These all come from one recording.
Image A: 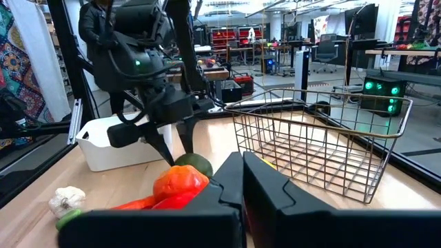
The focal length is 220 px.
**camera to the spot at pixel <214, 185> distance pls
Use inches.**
2.8

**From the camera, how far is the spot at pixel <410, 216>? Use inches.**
1.4

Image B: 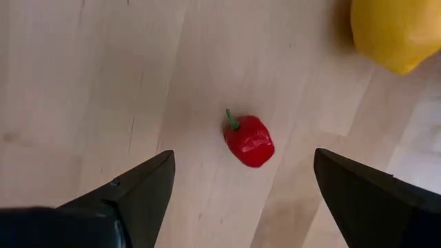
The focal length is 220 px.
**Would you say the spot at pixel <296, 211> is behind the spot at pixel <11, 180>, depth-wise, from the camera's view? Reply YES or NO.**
YES.

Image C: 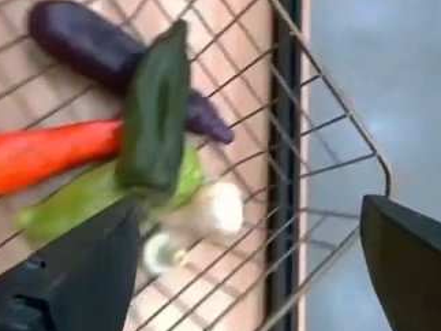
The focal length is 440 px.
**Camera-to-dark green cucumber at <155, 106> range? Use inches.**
10.9

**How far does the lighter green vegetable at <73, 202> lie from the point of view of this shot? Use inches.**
10.8

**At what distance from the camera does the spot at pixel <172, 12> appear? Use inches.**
14.3

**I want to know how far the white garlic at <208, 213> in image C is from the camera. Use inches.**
12.2

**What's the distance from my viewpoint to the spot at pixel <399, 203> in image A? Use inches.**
12.9

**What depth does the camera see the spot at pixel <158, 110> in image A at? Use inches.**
13.3

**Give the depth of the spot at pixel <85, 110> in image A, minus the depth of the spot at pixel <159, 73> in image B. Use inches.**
21.0

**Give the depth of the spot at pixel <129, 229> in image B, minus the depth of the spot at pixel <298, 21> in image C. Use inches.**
-12.5

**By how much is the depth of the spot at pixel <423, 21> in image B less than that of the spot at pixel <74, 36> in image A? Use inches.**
20.1

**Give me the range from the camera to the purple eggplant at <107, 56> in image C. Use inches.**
11.7

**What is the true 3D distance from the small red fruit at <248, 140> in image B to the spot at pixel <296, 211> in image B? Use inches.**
3.6

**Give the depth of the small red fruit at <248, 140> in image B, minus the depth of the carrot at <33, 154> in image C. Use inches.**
-5.1

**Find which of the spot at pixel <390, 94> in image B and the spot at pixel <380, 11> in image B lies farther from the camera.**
spot at pixel <390, 94> in image B

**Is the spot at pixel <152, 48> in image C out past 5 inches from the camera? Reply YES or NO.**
YES.

